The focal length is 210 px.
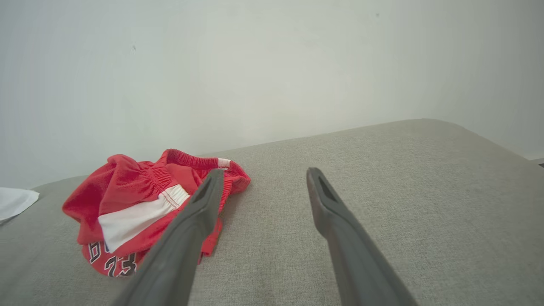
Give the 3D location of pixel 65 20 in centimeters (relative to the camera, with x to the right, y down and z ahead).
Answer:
(-50.4, -36.2, 46.5)

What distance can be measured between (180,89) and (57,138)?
0.45 metres

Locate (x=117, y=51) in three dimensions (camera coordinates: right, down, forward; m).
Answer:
(-0.385, -0.294, 0.498)

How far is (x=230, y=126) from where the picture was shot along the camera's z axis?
1.914ft

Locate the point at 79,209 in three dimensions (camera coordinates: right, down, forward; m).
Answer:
(-0.185, 0.039, 0.191)

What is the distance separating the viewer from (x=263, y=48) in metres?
0.49

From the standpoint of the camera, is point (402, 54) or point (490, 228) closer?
point (490, 228)

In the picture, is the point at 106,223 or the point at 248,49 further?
the point at 248,49

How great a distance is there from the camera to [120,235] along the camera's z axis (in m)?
0.18

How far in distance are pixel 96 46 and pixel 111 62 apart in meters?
0.05

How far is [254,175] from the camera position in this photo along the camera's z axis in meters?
0.33

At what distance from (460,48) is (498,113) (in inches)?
8.75

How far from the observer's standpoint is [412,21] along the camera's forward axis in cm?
44.7

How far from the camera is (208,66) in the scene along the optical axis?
20.13 inches

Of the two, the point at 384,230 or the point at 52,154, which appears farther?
the point at 52,154

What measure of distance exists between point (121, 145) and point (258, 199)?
1.866ft

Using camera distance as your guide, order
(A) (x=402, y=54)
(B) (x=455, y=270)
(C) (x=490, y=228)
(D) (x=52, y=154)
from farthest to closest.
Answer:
(D) (x=52, y=154), (A) (x=402, y=54), (C) (x=490, y=228), (B) (x=455, y=270)

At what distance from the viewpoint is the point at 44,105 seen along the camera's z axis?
0.56 m

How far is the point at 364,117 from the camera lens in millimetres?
558

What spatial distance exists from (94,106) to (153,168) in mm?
545

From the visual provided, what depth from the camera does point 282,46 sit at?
48.7 cm

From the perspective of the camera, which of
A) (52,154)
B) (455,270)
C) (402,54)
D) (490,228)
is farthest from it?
(52,154)

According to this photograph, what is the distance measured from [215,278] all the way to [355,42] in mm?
547
